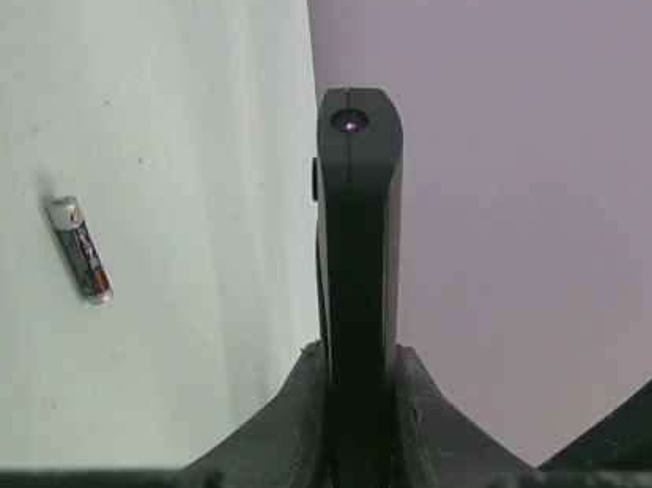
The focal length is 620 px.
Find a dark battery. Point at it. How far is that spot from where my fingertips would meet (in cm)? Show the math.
Where the fingertips would meet: pixel (363, 336), depth ≈ 14.9 cm
Dark battery: pixel (66, 211), depth ≈ 21.1 cm
Ahead = object depth - fingertip depth = 21.1 - 14.9 = 6.2 cm
Right of the fingertips ≈ -10.3 cm
Down from the fingertips ≈ -3.5 cm
Total distance = sqrt(ahead^2 + right^2 + down^2) = sqrt(6.2^2 + (-10.3)^2 + (-3.5)^2) = 12.5 cm
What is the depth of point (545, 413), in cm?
76.9
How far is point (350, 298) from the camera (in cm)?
9.4
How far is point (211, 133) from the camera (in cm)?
35.9
